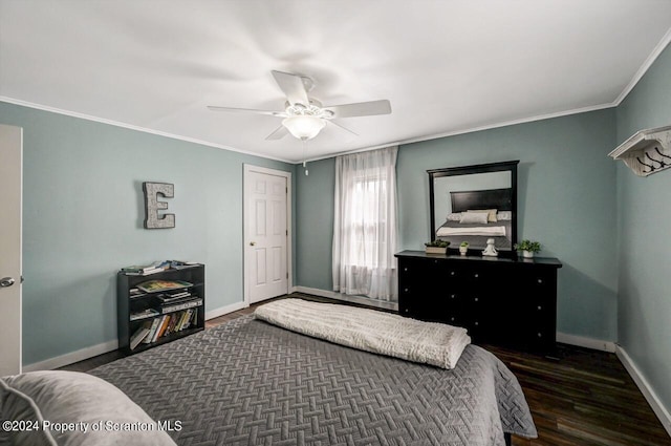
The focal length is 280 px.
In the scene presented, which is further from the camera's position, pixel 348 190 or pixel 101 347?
pixel 348 190

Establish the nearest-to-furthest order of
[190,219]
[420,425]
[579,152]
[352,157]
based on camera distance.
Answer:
[420,425], [579,152], [190,219], [352,157]

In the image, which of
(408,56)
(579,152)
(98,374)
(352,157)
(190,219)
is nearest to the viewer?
(98,374)

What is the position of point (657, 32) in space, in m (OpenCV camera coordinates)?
(1.94, -1.15, 1.68)

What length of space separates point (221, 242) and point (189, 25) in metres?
2.99

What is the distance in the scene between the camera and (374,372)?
53.6 inches

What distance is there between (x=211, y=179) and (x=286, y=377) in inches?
132

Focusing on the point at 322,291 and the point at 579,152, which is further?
the point at 322,291

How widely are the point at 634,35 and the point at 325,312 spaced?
264 centimetres

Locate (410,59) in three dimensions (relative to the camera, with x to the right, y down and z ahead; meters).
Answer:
(0.52, -1.13, 1.94)

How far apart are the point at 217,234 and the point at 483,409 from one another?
148 inches

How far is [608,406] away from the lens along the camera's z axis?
201cm

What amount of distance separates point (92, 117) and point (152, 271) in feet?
5.63

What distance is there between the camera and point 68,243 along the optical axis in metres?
2.76

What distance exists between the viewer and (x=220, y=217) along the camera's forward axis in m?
4.09

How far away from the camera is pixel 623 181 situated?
2625mm

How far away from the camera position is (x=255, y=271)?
14.9ft

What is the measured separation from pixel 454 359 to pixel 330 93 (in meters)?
2.17

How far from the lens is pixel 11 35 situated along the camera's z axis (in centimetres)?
166

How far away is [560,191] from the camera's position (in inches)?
119

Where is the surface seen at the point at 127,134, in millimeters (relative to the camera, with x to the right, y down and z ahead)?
(-2357, -998, 3172)

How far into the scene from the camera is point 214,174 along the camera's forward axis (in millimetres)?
4008

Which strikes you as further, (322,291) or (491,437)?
(322,291)
